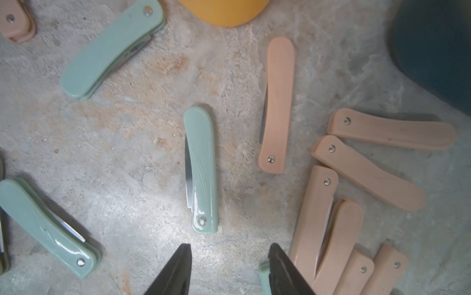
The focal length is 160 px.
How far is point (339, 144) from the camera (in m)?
0.137
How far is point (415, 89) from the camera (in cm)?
14.3
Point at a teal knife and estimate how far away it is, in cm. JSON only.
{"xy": [201, 168], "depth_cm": 13.5}
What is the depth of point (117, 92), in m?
0.143
